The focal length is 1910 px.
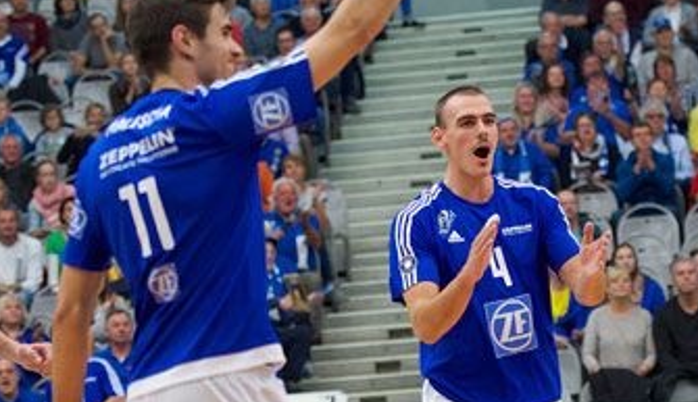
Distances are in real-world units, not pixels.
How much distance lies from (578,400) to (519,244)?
25.6 ft

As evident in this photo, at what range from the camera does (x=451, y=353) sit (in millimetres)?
8614

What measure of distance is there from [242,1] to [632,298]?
314 inches

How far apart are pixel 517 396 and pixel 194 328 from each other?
3064 millimetres

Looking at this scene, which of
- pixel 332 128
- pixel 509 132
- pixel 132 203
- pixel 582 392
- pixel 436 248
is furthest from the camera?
pixel 332 128

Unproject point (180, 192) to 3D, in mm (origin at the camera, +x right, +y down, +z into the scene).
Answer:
(-513, -25, 5808)

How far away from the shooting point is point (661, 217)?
718 inches

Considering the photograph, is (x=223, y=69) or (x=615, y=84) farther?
(x=615, y=84)

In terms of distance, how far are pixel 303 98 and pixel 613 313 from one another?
11146mm

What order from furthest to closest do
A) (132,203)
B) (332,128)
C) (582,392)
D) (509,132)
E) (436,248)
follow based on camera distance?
1. (332,128)
2. (509,132)
3. (582,392)
4. (436,248)
5. (132,203)

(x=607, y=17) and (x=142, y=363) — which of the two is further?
(x=607, y=17)

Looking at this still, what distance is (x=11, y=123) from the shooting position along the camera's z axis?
2204cm

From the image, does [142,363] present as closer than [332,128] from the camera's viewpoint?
Yes

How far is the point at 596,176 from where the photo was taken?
1898 centimetres

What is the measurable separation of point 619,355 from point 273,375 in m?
10.7

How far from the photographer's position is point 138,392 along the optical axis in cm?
585

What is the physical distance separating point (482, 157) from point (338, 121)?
45.8 feet

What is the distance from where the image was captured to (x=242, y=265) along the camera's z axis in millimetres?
5839

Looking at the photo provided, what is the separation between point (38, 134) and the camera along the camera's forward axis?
22120mm

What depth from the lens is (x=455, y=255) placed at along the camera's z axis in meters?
8.79

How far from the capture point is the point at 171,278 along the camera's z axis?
5.84m

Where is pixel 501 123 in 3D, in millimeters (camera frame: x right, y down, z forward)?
(1556, -788, 19486)

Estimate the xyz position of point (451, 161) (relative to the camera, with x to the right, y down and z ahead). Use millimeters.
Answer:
(482, -187, 8993)
